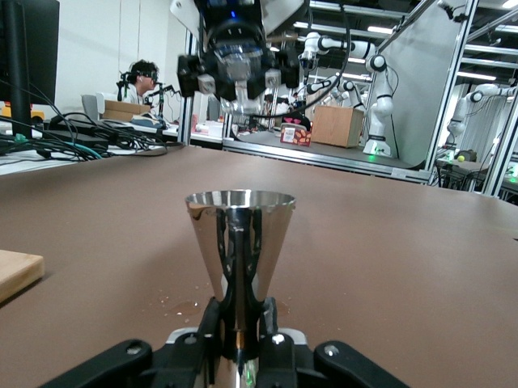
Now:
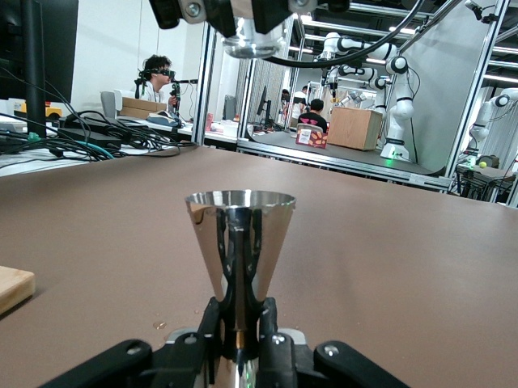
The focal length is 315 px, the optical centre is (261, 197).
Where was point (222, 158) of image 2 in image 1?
[208, 156]
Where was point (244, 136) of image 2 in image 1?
[229, 136]
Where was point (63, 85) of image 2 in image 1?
[47, 87]
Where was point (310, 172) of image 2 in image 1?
[296, 169]
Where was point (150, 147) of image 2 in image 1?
[136, 147]
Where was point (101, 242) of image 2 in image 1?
[99, 233]
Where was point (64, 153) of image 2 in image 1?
[51, 154]
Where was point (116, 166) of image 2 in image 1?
[105, 165]
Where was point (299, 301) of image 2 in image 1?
[290, 278]
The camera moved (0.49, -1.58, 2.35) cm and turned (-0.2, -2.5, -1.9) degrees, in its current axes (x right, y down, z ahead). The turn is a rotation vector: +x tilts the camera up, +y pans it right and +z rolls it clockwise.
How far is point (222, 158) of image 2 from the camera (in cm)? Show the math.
In image 1: (208, 156)
Lens distortion: small
With the camera's turn undone = (208, 156) rotated by (0.2, 2.5, 1.9) degrees = (223, 154)
Shift in y = 154 - 158 = -4 px, too small to triangulate
Depth by eye ~ 106.8 cm
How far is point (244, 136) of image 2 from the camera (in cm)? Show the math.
In image 1: (229, 136)
Lens distortion: small
With the camera's turn undone = (229, 136) rotated by (0.2, 2.5, 1.9) degrees = (245, 134)
Shift in y = 134 - 136 = -2 px, too small to triangulate
Depth by eye ~ 191.0 cm
